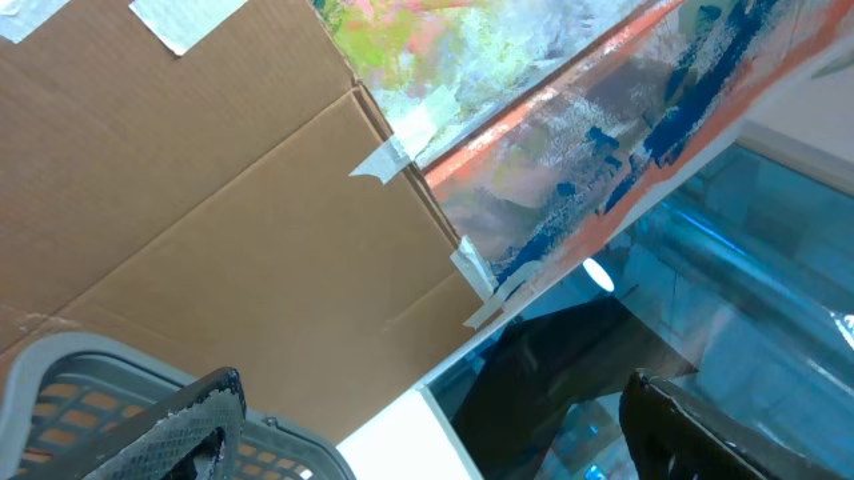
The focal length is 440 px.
- If the gripper were to line up with the grey basket near (82, 382), would it shift left or right?
- left
- In the direction the gripper is pointing, how far off is the grey basket near (82, 382), in mm?
- 197 millimeters
